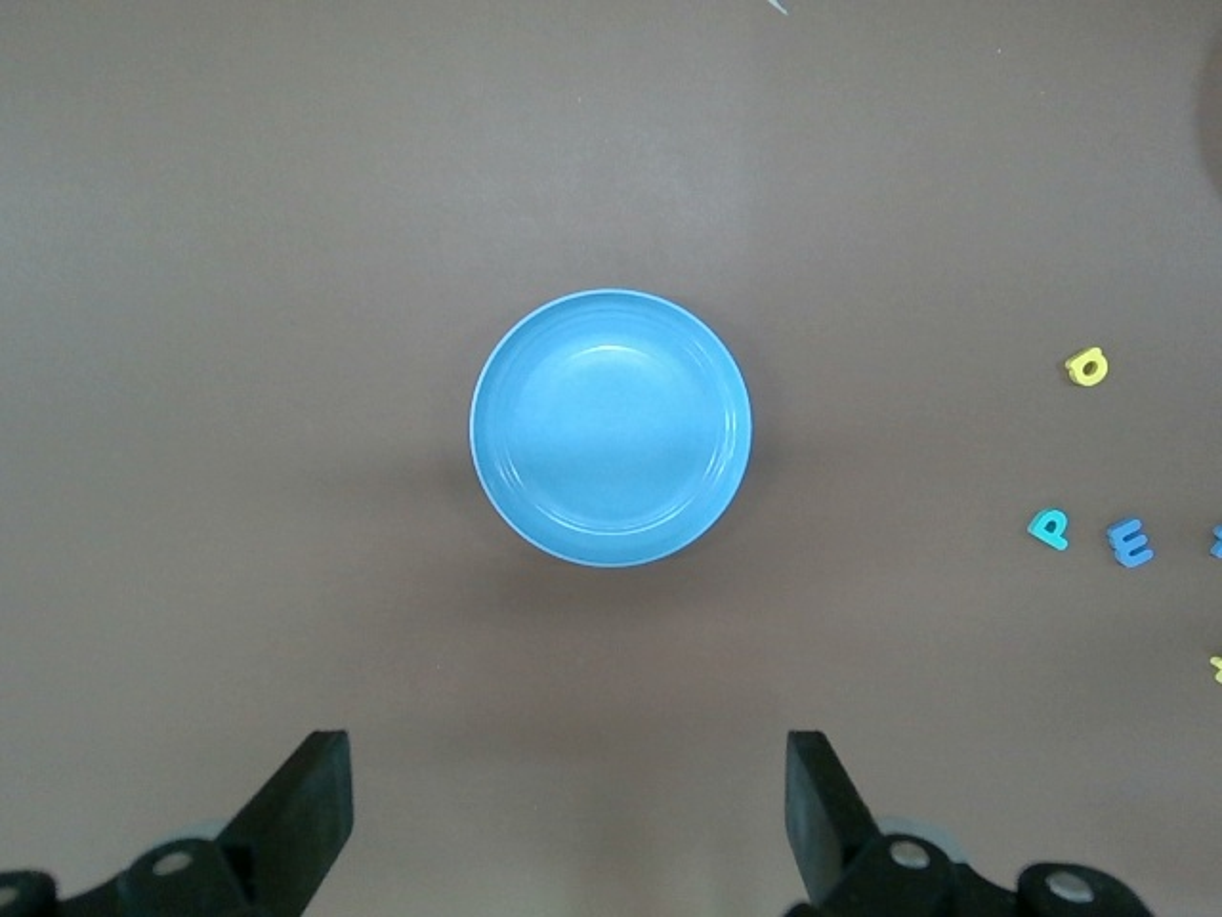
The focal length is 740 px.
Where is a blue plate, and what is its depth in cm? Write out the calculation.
Location: (608, 405)
Edge pixels: (470, 428), (751, 428)
Apparent size = 751 − 470 = 281 px
True size ≈ 19.7 cm
Depth = focal length × true size ÷ apparent size = 740 × 19.7 ÷ 281 = 51.9 cm
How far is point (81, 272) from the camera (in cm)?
51.2
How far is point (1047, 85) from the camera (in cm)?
50.1
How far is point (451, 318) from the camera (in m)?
0.524
